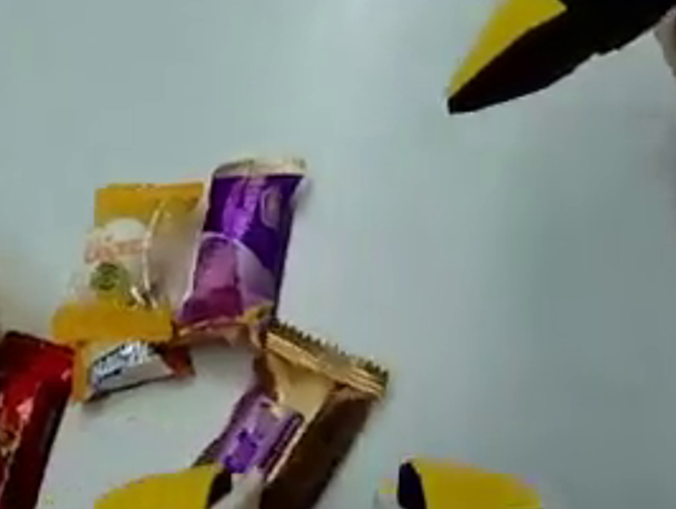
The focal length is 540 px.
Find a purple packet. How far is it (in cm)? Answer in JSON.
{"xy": [242, 240], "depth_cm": 18.2}
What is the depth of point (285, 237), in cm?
19.8
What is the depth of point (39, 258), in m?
0.21
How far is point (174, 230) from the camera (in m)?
0.19
